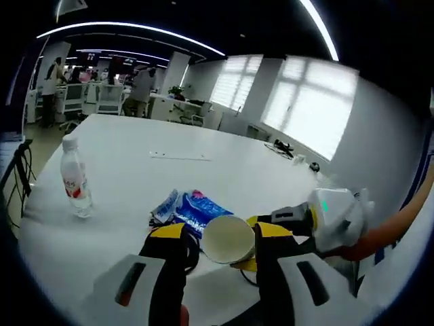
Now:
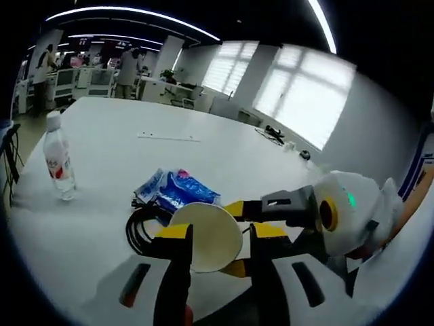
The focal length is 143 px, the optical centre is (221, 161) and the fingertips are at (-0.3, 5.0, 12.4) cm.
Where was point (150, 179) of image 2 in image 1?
[166, 200]
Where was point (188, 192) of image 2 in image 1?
[203, 212]
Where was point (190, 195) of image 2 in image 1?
[205, 214]
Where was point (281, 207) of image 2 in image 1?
[285, 219]
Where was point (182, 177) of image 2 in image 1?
[197, 197]
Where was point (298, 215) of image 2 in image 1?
[300, 226]
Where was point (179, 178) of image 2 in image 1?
[194, 199]
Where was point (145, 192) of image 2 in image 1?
[161, 212]
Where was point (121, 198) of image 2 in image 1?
[136, 217]
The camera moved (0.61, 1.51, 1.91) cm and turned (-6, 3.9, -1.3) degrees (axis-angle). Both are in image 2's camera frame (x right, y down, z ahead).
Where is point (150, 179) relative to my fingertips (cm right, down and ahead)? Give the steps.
In image 1: (166, 200)
Lens distortion: small
With the camera's turn undone = (166, 200) rotated by (6, -3.9, 1.3) degrees = (155, 184)
Disparity in x = 155 - 150 = 5 px, too small to triangulate
Depth ≈ 30.2 cm
Right of the camera ≈ -16.5 cm
Down from the camera ≈ 4.1 cm
From the fingertips = (right, down, depth) - fingertips = (-16.5, 4.1, 30.2) - (-0.3, 5.0, 12.4) = (-16.2, -0.9, 17.8) cm
Between the fingers? no
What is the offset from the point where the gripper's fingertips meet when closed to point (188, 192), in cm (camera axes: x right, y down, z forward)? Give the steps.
In image 1: (203, 212)
Lens distortion: small
With the camera's turn undone = (203, 212) rotated by (6, -3.9, 1.3) degrees = (193, 196)
Disparity in x = 193 - 188 = 5 px, too small to triangulate
Depth ≈ 31.4 cm
Right of the camera ≈ -7.5 cm
Down from the camera ≈ 7.0 cm
From the fingertips = (right, down, depth) - fingertips = (-7.5, 7.0, 31.4) - (-0.3, 5.0, 12.4) = (-7.2, 2.0, 19.0) cm
Between the fingers? no
